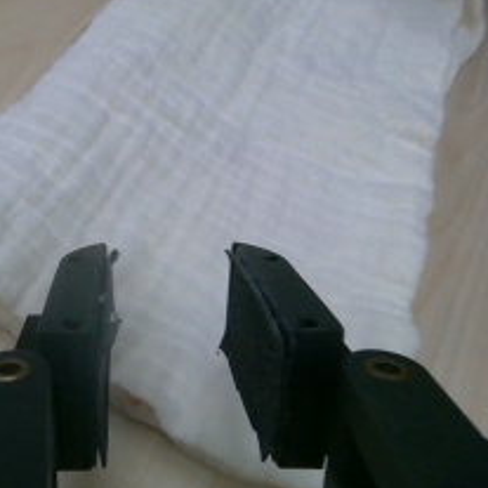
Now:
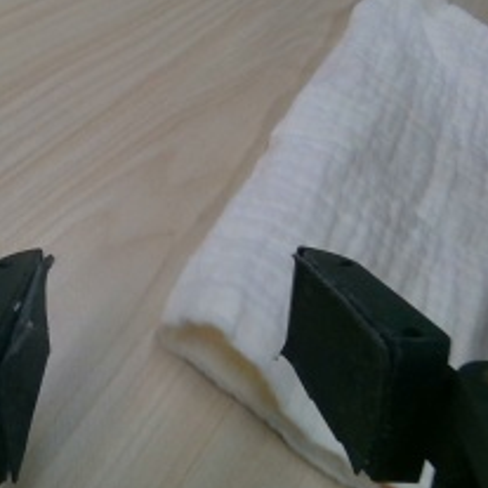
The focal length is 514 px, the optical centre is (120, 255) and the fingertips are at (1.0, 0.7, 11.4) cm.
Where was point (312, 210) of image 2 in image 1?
[72, 111]
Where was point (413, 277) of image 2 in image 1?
[201, 175]
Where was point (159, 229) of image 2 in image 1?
out of view
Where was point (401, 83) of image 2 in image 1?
out of view
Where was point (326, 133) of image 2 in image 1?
[111, 37]
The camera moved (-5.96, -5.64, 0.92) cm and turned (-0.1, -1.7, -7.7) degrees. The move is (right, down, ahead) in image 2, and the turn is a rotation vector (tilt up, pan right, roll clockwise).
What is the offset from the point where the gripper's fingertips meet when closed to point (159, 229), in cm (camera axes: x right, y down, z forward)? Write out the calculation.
Same point in image 1: out of view, so can't triangulate
Estimated depth ≈ 17.8 cm
Right of the camera = (x - centre x) × depth / focal length = (159 - 120) × 17.8 / 514 = 1.4 cm
Down from the camera = (y - centre y) × depth / focal length = (229 - 255) × 17.8 / 514 = -0.9 cm
Offset = (right, down, depth) - fingertips = (1.4, -0.9, 17.8) - (1.0, 0.7, 11.4) = (0.4, -1.6, 6.4) cm
Would closing now pinch that exact spot? no
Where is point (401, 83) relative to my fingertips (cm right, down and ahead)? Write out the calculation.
Same point in image 1: out of view, so can't triangulate
Estimated depth ≈ 24.1 cm
Right of the camera = (x - centre x) × depth / focal length = (401 - 120) × 24.1 / 514 = 13.2 cm
Down from the camera = (y - centre y) × depth / focal length = (83 - 255) × 24.1 / 514 = -8.1 cm
Offset = (right, down, depth) - fingertips = (13.2, -8.1, 24.1) - (1.0, 0.7, 11.4) = (12.2, -8.8, 12.7) cm
Would closing now pinch that exact spot? no
